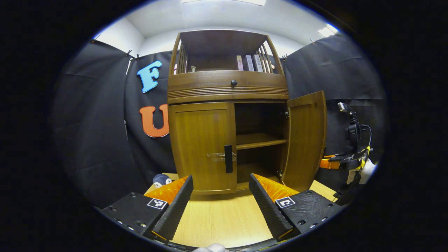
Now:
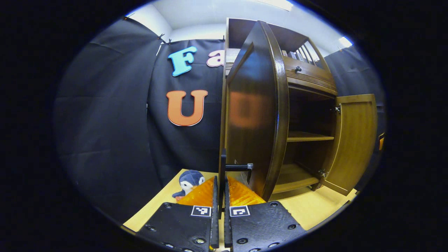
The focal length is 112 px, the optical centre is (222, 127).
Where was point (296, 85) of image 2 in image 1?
[233, 100]
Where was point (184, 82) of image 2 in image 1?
[153, 98]
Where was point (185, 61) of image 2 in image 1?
[152, 77]
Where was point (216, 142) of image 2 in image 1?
hidden
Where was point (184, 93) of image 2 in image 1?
[153, 108]
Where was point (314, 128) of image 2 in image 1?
[271, 131]
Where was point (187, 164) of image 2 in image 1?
[165, 169]
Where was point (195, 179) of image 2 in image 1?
[162, 180]
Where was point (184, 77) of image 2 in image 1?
[152, 92]
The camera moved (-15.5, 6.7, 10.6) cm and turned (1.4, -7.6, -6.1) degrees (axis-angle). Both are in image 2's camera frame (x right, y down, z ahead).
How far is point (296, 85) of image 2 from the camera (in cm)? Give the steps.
Same point in image 1: (233, 100)
Lens distortion: too large to triangulate
Depth by eye: about 30.5 cm
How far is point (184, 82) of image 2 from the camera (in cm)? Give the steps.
Same point in image 1: (153, 98)
Lens distortion: too large to triangulate
Depth by eye: about 73.2 cm
